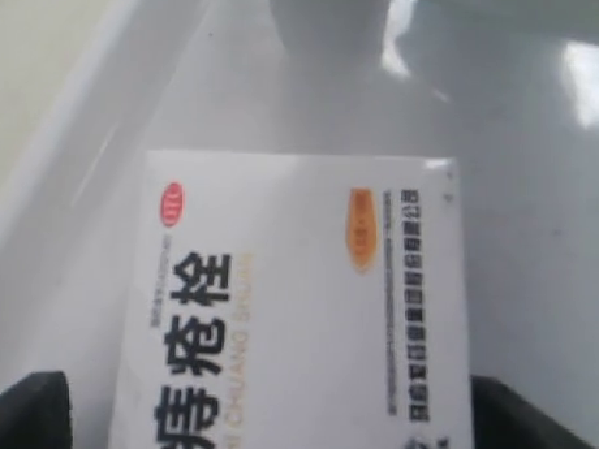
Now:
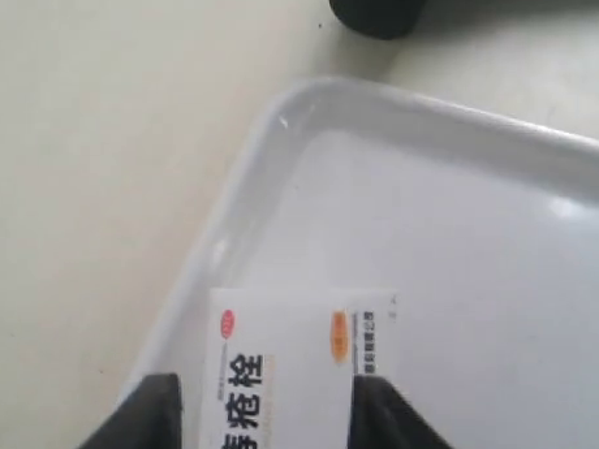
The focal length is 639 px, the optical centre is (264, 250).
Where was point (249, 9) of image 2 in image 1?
out of view
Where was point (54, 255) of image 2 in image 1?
out of view
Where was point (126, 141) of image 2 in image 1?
out of view
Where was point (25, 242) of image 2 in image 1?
out of view
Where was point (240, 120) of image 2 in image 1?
out of view
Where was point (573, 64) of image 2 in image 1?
out of view
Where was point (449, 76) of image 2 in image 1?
out of view
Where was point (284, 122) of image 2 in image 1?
out of view
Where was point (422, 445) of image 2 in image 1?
on the gripper
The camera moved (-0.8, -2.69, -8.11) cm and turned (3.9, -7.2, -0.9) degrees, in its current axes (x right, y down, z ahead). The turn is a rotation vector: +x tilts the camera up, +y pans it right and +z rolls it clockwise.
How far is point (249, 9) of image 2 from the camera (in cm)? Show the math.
Match in image 1: out of view, so can't triangulate
Depth ≈ 29.5 cm
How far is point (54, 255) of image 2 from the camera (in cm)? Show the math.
Match in image 1: out of view, so can't triangulate
Depth ≈ 25.7 cm
